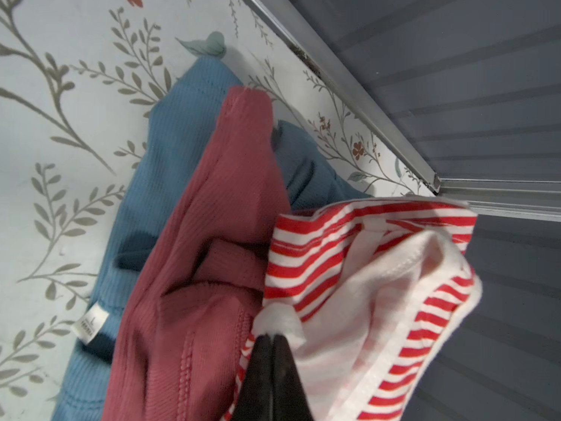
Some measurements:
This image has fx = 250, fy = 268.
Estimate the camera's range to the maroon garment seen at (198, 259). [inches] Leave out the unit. 4.2
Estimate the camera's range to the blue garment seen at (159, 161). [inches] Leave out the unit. 4.6
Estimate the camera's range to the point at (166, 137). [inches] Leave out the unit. 4.4
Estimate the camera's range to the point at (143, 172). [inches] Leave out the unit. 4.5
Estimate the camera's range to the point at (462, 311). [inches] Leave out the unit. 4.4
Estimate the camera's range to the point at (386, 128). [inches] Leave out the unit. 10.7
